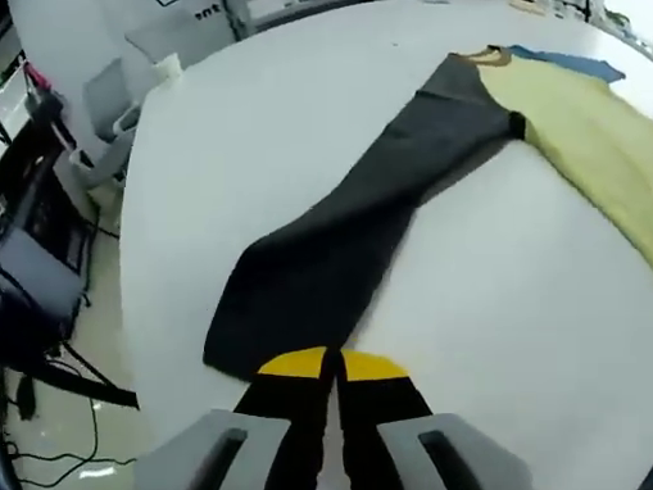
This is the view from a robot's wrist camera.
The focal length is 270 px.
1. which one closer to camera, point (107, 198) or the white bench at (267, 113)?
the white bench at (267, 113)
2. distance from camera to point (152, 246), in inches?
approximately 9.0 inches
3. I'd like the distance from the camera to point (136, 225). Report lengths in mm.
approximately 256 millimeters
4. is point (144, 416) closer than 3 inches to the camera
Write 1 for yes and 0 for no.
0
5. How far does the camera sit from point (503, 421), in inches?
approximately 4.0 inches
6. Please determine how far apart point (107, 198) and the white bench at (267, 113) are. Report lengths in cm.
approximately 227.2 centimeters
